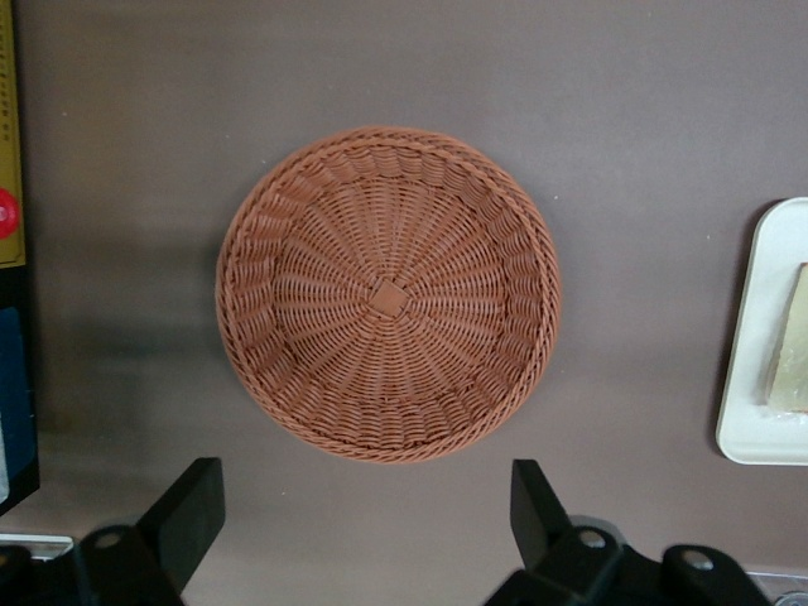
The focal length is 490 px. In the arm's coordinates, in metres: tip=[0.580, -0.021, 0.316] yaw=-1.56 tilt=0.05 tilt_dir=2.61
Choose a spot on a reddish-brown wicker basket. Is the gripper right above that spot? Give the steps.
Reddish-brown wicker basket: pixel (388, 289)
Spot straight below the gripper: (401, 298)
Gap right in the image: about -0.012 m
Gap up in the image: about 0.008 m
Image right, in the arm's axes = (cos(yaw), sin(yaw)) = (cos(-1.56), sin(-1.56)) = (0.011, -1.000)
Image up, in the arm's axes = (-sin(yaw), cos(yaw)) = (1.000, 0.011)
Move = gap right * image right + gap up * image up = -0.012 * (0.011, -1.000) + 0.008 * (1.000, 0.011) = (0.008, 0.012) m
Target = tip + move = (0.580, -0.021) + (0.008, 0.012) = (0.588, -0.009) m
Distance to move = sqrt(0.008^2 + 0.012^2) = 0.014 m
Lined up (within 0.02 m)? 0.014 < 0.02, so yes
